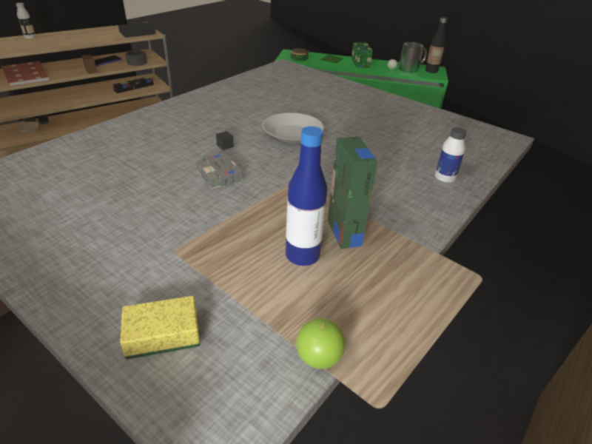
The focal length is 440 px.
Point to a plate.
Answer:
(289, 126)

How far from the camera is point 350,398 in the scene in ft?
4.89

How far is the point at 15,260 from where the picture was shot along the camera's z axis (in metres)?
0.71

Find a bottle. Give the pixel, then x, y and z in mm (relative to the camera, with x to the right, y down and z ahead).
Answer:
[451, 155], at (326, -139, 923)

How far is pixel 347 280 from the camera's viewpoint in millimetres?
711

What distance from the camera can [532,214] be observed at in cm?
238.8

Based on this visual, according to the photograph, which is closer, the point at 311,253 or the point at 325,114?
the point at 311,253

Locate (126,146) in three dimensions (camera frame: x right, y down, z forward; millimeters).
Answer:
(-392, -173, 1016)

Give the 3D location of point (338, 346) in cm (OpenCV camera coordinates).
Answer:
(5.3, 15.6, 55.3)

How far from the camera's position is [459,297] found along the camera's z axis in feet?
2.27

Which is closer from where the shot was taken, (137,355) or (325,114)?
(137,355)

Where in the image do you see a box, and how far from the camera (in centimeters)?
[351,191], 69.5 centimeters

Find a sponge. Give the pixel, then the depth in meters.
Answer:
(159, 327), 0.577 meters

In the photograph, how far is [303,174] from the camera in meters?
0.64

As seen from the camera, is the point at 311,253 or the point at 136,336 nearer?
the point at 136,336

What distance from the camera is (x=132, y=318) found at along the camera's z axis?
58.7 centimetres

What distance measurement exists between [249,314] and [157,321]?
0.13 metres

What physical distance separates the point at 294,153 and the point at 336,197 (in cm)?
30.0

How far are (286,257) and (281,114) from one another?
52.1 cm

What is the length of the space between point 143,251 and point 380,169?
0.54 meters

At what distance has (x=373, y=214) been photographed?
0.86m
